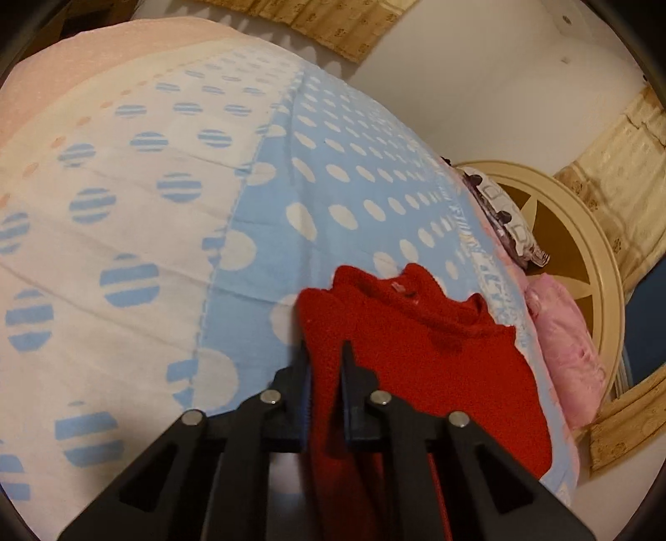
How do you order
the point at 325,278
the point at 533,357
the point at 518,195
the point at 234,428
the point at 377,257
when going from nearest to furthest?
the point at 234,428
the point at 325,278
the point at 377,257
the point at 533,357
the point at 518,195

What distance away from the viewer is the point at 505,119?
123.4cm

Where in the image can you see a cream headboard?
(582, 249)

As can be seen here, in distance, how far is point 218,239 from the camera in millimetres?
128

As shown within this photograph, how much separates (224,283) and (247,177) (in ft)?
0.293

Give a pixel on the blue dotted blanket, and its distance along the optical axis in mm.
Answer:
(333, 187), 228 mm

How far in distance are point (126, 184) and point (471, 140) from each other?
2.146 metres

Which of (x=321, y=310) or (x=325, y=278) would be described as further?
(x=325, y=278)

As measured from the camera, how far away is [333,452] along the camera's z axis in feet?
0.283

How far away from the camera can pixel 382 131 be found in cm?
52.6

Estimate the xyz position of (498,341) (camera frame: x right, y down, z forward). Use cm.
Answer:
(21.7, 7.2, 26.1)

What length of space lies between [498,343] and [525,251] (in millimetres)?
898

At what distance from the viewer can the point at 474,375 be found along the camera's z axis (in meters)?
0.197

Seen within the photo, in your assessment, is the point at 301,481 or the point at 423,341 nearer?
the point at 301,481

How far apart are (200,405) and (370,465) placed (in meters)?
0.074

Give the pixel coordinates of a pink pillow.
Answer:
(561,346)

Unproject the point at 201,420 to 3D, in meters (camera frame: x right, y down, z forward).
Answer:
(-0.038, 0.041, 0.063)

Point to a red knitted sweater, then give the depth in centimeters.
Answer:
[438, 353], 17.8 centimeters

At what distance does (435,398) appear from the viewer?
0.153 m

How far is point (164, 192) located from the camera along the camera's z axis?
12.0 cm

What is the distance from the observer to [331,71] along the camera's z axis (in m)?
1.367
